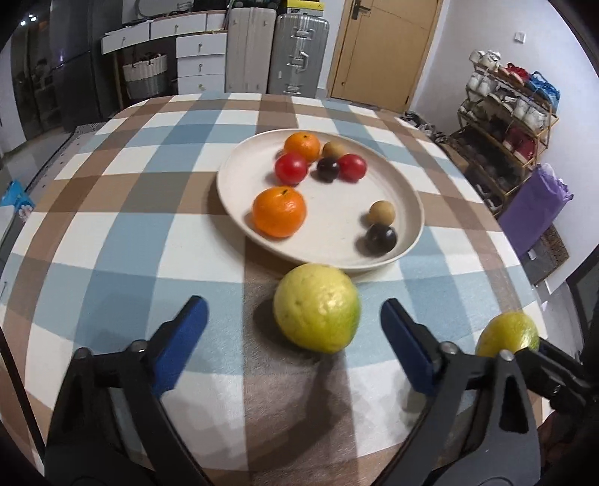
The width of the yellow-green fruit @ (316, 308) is 0.048 metres.
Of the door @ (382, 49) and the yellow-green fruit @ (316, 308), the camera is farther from the door.
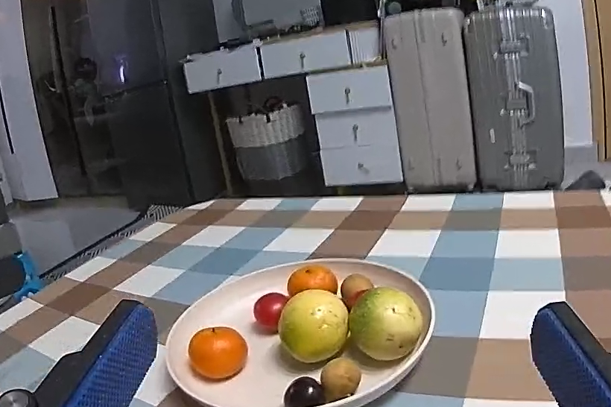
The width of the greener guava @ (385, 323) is 0.052 metres.
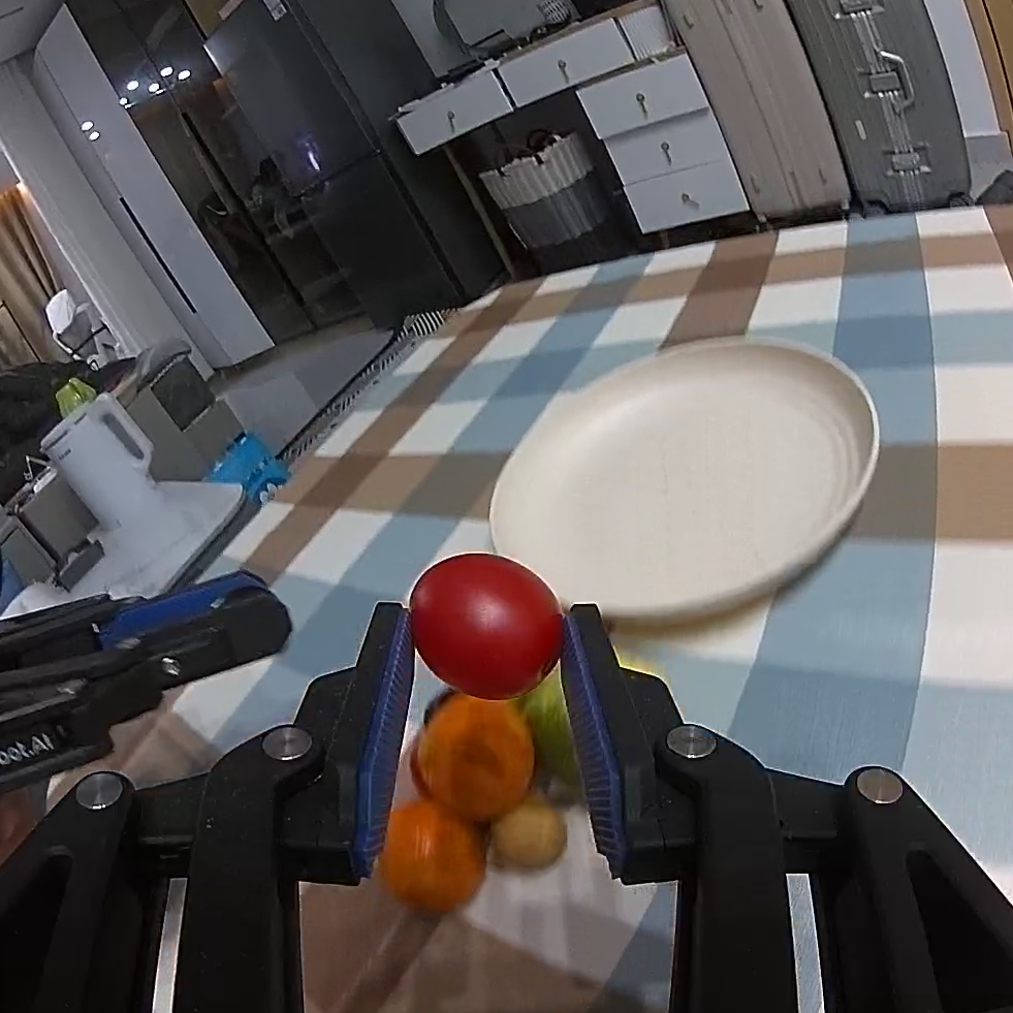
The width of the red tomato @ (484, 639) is 0.031 metres.
